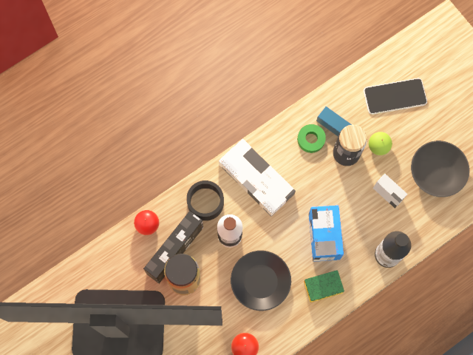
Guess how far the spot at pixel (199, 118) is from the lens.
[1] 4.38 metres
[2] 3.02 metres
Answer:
2
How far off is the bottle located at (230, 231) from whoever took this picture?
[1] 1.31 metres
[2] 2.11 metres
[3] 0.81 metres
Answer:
2
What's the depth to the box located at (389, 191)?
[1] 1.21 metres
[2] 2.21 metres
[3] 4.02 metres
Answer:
2
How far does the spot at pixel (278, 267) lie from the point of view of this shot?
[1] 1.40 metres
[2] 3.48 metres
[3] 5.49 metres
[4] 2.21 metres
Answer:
4
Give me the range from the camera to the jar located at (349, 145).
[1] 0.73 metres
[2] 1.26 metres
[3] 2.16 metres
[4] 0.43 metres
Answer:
3
